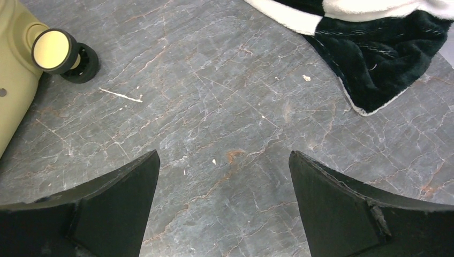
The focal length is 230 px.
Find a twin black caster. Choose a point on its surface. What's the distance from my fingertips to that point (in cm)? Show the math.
Where the fingertips would meet: pixel (223, 155), depth ≈ 15.0 cm
Twin black caster: pixel (67, 59), depth ≈ 26.7 cm
Ahead = object depth - fingertip depth = 26.7 - 15.0 = 11.7 cm
Right of the fingertips ≈ -18.3 cm
Down from the fingertips ≈ -9.8 cm
Distance = sqrt(ahead^2 + right^2 + down^2) = sqrt(11.7^2 + (-18.3)^2 + (-9.8)^2) = 23.8 cm
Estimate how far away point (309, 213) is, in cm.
11.4
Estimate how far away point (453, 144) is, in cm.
22.0
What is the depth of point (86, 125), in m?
0.283
